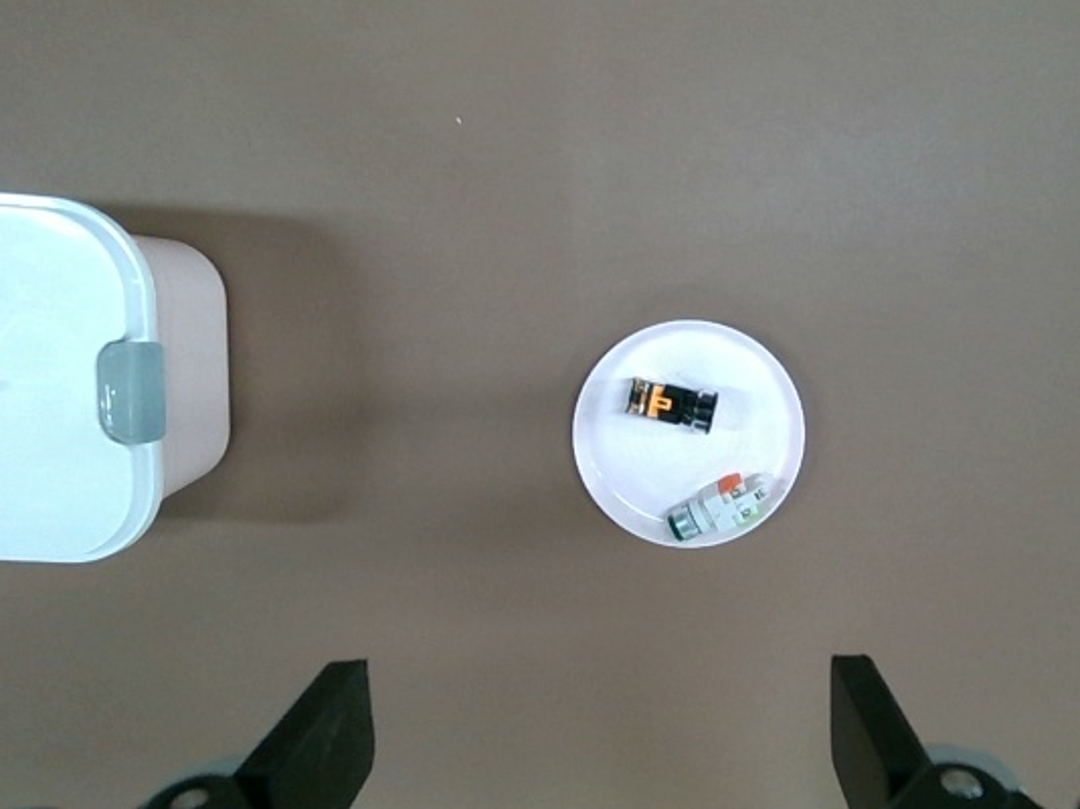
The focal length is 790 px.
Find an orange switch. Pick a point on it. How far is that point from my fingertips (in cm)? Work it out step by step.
Where the fingertips would meet: pixel (599, 672), depth ≈ 16.4 cm
Orange switch: pixel (674, 405), depth ≈ 60.7 cm
Forward = object depth - fingertip depth = 60.7 - 16.4 = 44.3 cm
Right of the fingertips ≈ 2.9 cm
Down from the fingertips ≈ -4.6 cm
Distance = √(forward² + right² + down²) = √(44.3² + 2.9² + (-4.6)²) = 44.6 cm
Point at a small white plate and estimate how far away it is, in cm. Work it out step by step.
Position in the image: (607, 466)
Edge pixels: (573, 433), (803, 433)
Apparent span = 803 - 573 = 230 px
True span ≈ 18.5 cm
Distance from the camera = focal length × true span / apparent span = 790 × 18.5 / 230 = 63.5 cm
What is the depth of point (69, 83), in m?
0.618
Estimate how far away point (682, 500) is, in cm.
64.4
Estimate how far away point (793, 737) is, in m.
0.679
